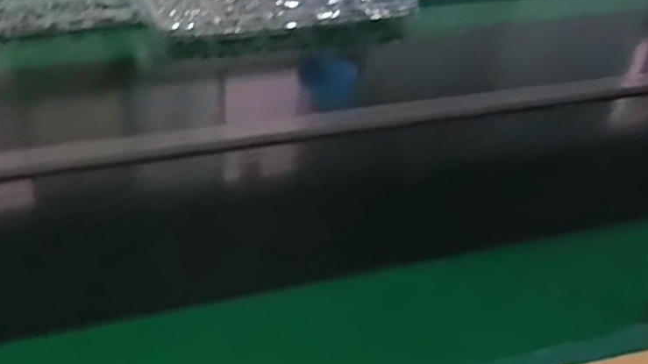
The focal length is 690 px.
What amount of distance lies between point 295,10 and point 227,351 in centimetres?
73.6

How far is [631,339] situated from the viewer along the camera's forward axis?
2.255ft

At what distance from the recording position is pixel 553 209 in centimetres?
184.1

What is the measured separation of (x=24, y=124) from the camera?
1.24 m

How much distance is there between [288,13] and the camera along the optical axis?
3.976ft

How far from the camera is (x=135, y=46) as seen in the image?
118.7 centimetres

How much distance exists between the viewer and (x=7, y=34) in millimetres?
1116

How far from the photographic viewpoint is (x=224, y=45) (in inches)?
46.90

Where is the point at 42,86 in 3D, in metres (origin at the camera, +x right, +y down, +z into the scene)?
(-0.521, -0.177, 1.206)

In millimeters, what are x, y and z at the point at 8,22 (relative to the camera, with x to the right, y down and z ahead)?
(-548, -277, 1120)

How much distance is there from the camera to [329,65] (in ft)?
6.60

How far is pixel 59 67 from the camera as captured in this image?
3.921 ft

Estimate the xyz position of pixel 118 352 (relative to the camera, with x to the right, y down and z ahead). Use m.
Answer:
(-0.196, 0.161, 0.636)
